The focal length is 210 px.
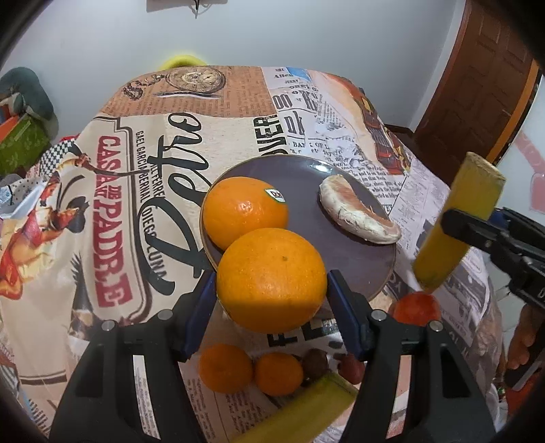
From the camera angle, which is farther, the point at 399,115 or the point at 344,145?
the point at 399,115

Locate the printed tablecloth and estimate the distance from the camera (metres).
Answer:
(119, 191), 0.205 metres

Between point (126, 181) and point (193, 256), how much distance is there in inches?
5.81

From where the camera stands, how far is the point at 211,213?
0.147m

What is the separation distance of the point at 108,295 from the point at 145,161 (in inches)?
7.05

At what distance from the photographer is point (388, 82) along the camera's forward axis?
1.237 meters

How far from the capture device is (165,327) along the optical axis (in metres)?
0.064

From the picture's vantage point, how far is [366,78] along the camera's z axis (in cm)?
117.9

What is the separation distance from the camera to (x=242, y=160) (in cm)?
26.4

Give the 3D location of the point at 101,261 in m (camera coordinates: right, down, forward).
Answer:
(-0.162, 0.040, 0.146)

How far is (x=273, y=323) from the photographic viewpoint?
0.301ft

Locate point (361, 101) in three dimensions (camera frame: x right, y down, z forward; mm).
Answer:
(220, -292, 426)

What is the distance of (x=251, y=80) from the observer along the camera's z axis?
0.387 m

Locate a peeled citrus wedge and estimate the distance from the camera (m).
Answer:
(358, 215), 0.189 m

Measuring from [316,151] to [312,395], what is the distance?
29.3 centimetres

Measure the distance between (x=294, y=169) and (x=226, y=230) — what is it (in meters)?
0.136

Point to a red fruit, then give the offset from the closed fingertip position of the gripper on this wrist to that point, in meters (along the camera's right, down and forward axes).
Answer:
(416, 307), offset (0.121, 0.039, 0.003)

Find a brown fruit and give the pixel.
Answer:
(316,365)

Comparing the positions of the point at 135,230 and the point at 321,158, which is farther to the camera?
the point at 321,158

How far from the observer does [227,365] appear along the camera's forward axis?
106 mm

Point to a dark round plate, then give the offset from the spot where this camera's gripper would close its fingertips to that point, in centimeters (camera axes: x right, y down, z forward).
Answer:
(307, 177), offset (4.1, -8.5, 11.3)

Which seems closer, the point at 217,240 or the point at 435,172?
the point at 217,240
